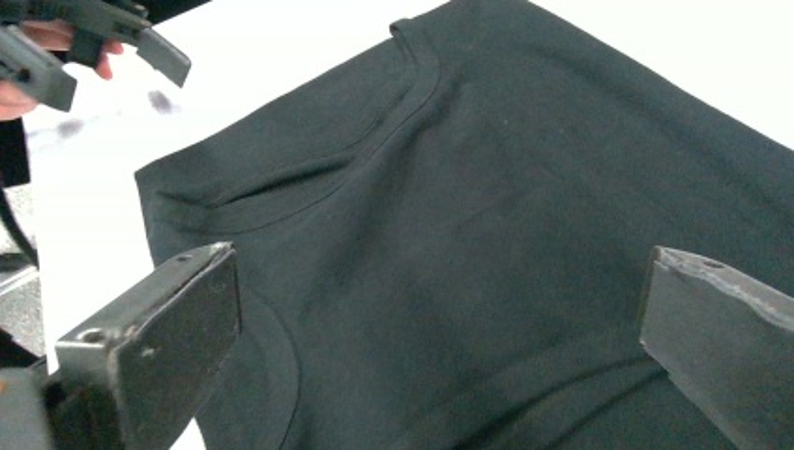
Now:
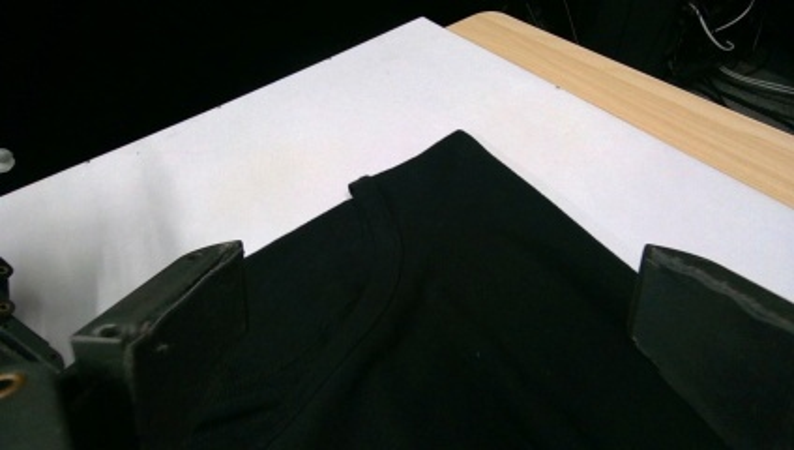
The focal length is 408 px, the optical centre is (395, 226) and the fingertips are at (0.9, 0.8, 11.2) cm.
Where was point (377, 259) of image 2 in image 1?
[419, 74]
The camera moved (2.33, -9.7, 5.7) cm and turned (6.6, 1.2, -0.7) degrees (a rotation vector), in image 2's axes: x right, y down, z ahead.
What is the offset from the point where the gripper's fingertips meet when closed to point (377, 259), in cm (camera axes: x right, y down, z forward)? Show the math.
In image 1: (419, 74)
Lens distortion: small
Without the rotation = (419, 74) rotated by (-6.6, -1.2, 0.7) degrees = (411, 126)
Shift in y = 126 - 259 = -133 px
Pixels from centre = 126 - 226 = -100 px
Depth = (focal length * move down - pixels from centre * move ahead) / shift = (408 * (-9.7) - (-100) * 5.7) / (-133) = (-3957.6 - (-570)) / (-133) = -3387.6 / (-133) = 25.5 cm
Right of the camera = (x - centre x) * depth / focal length = (377 - 395) * 25.5 / 408 = -1.1 cm
Down from the camera = (y - centre y) * depth / focal length = (259 - 226) * 25.5 / 408 = 2.1 cm
From the fingertips = (right, down, depth) - fingertips = (-1.1, 2.1, 25.5) - (0.9, 0.8, 11.2) = (-2.0, 1.3, 14.3) cm
If I closed now, would that point be between the fingertips? no
